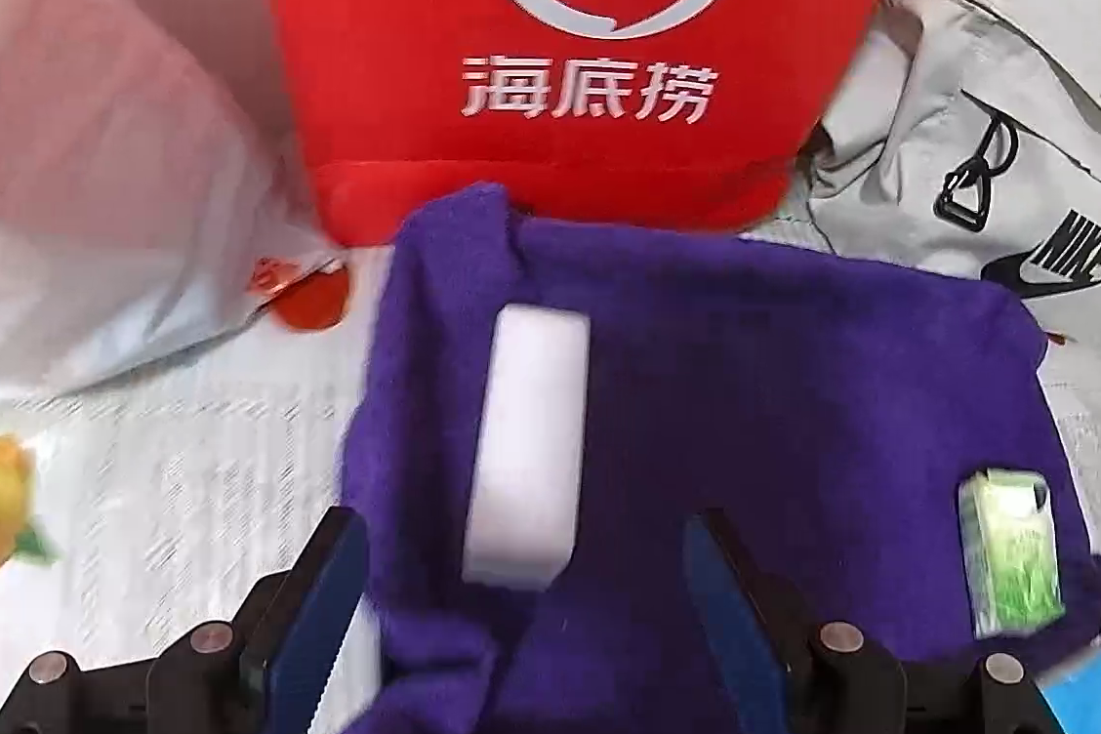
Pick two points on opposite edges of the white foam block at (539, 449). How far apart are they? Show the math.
Physical span ~ 3.1 cm
Edge pixels: (477, 441), (582, 456)
Apparent span = sqrt((582 - 477)**2 + (456 - 441)**2) = 106 px
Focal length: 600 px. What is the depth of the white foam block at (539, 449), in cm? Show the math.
Depth = focal length * physical span / apparent span = 600 * 3.1 / 106 = 17.5 cm
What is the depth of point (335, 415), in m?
0.227
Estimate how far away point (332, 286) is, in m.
0.258
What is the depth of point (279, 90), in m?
0.219
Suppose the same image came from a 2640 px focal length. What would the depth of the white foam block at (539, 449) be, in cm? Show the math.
Depth = focal length * physical span / apparent span = 2640 * 3.1 / 106 = 77.2 cm
